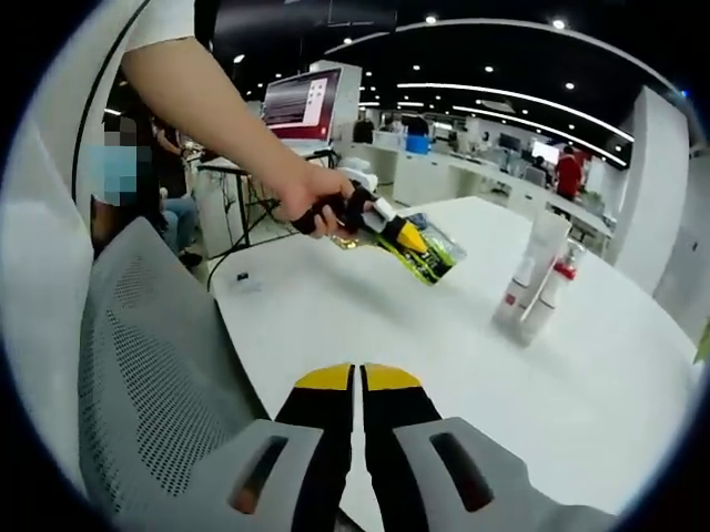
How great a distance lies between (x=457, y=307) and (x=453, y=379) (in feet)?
0.462

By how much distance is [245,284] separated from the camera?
367 millimetres

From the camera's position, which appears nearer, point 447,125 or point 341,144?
point 341,144

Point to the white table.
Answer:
[444, 333]

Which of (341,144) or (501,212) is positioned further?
(341,144)

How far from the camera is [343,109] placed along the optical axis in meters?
3.952

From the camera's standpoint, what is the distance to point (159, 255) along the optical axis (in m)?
0.219

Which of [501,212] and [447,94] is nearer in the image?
[501,212]

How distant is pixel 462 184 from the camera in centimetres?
285.8

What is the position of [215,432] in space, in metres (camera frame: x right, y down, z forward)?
(-0.114, 0.138, 0.125)

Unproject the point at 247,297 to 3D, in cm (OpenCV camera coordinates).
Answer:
(-17.3, 5.6, 34.2)

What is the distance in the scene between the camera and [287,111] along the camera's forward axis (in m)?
0.596

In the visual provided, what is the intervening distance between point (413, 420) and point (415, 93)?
21.388 ft

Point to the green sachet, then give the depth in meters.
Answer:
(429,249), 0.338 meters

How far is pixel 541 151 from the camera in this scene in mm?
3227

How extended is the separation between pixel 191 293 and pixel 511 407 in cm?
44.3

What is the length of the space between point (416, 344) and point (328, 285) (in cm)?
17.2

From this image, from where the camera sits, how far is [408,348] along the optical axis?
0.933 feet

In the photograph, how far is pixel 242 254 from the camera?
447 millimetres
